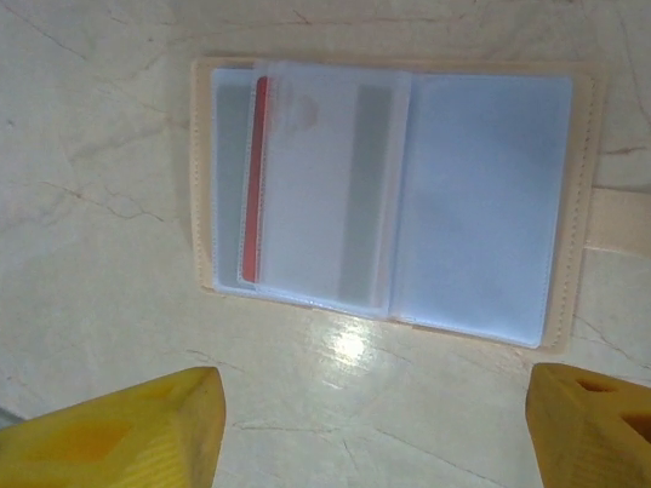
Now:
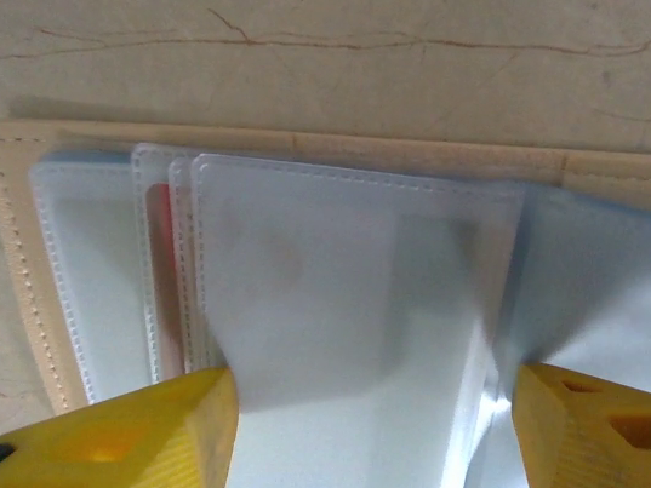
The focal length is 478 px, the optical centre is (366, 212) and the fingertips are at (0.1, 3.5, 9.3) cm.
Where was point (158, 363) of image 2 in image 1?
[249, 174]
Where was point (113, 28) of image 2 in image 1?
[254, 19]
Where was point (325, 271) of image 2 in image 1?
[329, 117]
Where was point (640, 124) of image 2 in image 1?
[464, 49]
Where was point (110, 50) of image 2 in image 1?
[251, 29]
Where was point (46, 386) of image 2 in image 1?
[188, 211]
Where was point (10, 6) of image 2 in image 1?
[216, 13]
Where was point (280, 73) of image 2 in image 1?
[318, 35]
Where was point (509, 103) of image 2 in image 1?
[411, 44]
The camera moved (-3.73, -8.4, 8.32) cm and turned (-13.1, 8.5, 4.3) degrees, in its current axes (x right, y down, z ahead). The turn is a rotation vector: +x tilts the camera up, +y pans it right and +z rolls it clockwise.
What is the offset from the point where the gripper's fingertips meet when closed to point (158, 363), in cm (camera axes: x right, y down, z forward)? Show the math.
Same point in image 1: (249, 174)
Lens distortion: small
Without the rotation = (249, 174) rotated by (13.1, -8.5, -4.3) degrees = (156, 68)
Shift in y = 68 − 363 = -295 px
Pixels from centre = 68 − 212 = -144 px
Depth = (focal length × move down − pixels from centre × move ahead) ÷ shift = (478 × (-8.4) − (-144) × 8.32) ÷ (-295) = (-4015.2 − (-1198.08)) ÷ (-295) = -2817.12 ÷ (-295) = 9.5 cm
Right of the camera = (x − centre x) × depth ÷ focal length = (158 − 366) × 9.5 ÷ 478 = -4.1 cm
Down from the camera = (y − centre y) × depth ÷ focal length = (363 − 212) × 9.5 ÷ 478 = 3.0 cm
From the fingertips = (right, down, depth) − fingertips = (-4.1, 3.0, 9.5) − (0.1, 3.5, 9.3) = (-4.2, -0.5, 0.2) cm
Between the fingers? maybe
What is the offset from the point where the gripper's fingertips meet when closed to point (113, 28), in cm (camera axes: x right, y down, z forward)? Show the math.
Same point in image 1: (254, 19)
Lens distortion: small
Without the rotation = (254, 19) rotated by (13.1, -8.5, -4.3) degrees = (133, -125)
Shift in y = -125 − 28 = -153 px
Pixels from centre = -125 − 212 = -337 px
Depth = (focal length × move down − pixels from centre × move ahead) ÷ shift = (478 × (-8.4) − (-337) × 8.32) ÷ (-153) = (-4015.2 − (-2803.84)) ÷ (-153) = -1211.36 ÷ (-153) = 7.9 cm
Right of the camera = (x − centre x) × depth ÷ focal length = (113 − 366) × 7.9 ÷ 478 = -4.2 cm
Down from the camera = (y − centre y) × depth ÷ focal length = (28 − 212) × 7.9 ÷ 478 = -3.0 cm
From the fingertips = (right, down, depth) − fingertips = (-4.2, -3.0, 7.9) − (0.1, 3.5, 9.3) = (-4.3, -6.5, -1.4) cm
Between the fingers? no
